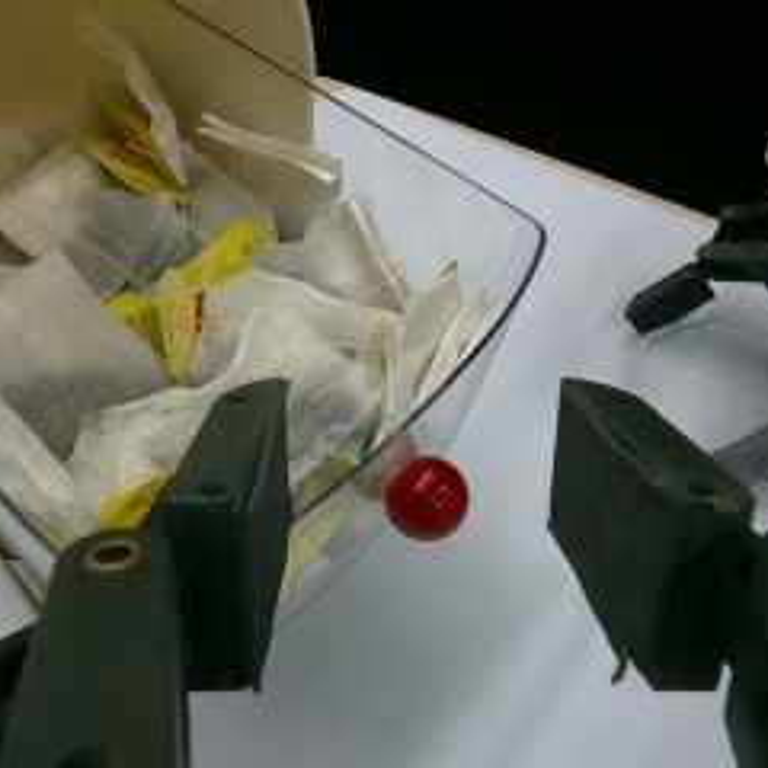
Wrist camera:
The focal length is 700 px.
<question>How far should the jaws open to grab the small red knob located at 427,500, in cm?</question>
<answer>1.6 cm.</answer>
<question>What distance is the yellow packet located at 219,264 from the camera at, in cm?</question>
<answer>17.8 cm.</answer>
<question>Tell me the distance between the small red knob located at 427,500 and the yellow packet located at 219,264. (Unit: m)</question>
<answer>0.083 m.</answer>
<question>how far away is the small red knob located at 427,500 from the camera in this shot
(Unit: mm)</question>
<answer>138 mm.</answer>
